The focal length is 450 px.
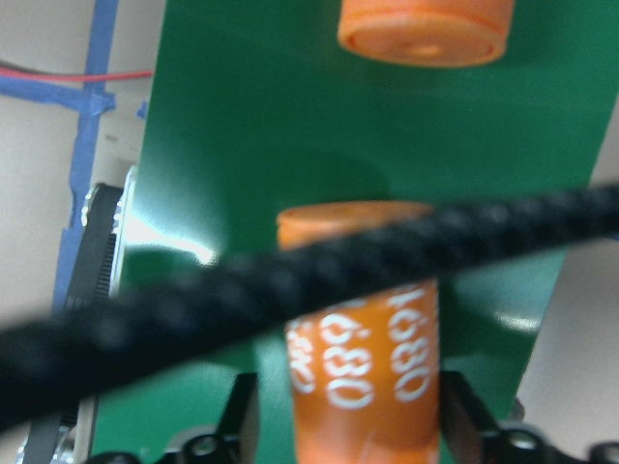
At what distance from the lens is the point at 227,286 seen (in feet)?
0.382

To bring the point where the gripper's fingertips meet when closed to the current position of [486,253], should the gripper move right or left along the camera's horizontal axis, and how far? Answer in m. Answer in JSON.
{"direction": "right", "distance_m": 0.044}

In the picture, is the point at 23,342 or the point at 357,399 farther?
the point at 357,399

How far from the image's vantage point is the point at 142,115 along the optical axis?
0.214 metres

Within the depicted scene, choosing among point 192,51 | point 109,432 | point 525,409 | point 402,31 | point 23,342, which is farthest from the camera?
point 525,409

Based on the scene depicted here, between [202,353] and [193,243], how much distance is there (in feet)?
0.189

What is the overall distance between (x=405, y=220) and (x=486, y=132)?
1.70 inches

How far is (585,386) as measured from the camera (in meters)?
0.251

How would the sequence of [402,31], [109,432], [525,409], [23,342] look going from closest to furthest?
[23,342] → [402,31] → [109,432] → [525,409]

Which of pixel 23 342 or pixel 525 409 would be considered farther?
pixel 525 409

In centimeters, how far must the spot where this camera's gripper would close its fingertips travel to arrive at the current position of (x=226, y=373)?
4.4

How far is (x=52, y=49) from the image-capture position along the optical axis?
207 millimetres

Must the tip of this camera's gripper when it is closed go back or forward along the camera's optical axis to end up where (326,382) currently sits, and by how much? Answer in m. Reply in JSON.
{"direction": "back", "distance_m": 0.023}

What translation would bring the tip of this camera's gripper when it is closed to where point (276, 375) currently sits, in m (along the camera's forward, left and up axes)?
(0.006, 0.026, 0.005)

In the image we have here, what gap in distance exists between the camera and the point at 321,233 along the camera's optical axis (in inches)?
5.36

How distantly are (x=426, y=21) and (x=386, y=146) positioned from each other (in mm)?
43

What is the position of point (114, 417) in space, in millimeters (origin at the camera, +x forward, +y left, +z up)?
(166, 73, -68)

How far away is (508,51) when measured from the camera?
0.481 feet

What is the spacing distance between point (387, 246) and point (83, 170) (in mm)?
162

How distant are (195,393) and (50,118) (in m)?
0.147

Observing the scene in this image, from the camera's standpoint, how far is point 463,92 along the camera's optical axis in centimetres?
14.9

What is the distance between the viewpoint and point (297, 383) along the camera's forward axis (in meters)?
0.137

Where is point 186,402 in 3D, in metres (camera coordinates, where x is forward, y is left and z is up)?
(0.167, 0.047, -0.063)

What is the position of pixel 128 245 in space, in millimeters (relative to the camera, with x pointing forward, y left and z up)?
(153, 63, -4)

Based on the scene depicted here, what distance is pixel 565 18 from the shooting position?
145 mm

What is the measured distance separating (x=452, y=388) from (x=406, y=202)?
0.063m
